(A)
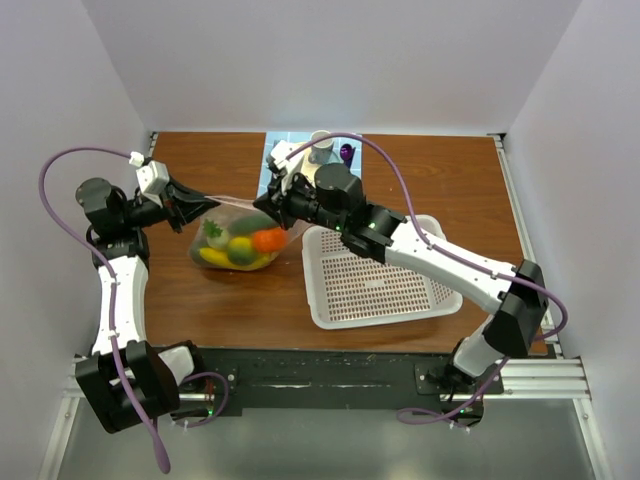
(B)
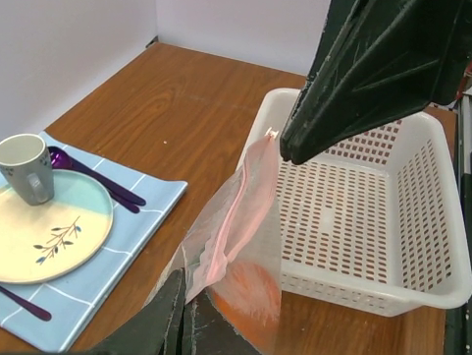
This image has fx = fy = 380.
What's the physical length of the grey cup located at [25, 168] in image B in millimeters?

103

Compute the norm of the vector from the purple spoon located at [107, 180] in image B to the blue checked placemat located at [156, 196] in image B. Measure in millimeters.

89

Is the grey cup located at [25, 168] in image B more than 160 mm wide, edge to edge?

no

